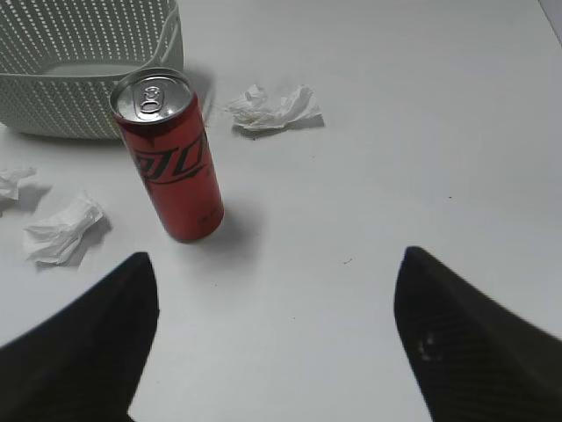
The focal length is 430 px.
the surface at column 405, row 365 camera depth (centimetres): 31.5
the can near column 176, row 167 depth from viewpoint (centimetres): 30.7
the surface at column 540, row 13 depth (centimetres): 57.9
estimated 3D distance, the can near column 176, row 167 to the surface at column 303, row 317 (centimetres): 15.2
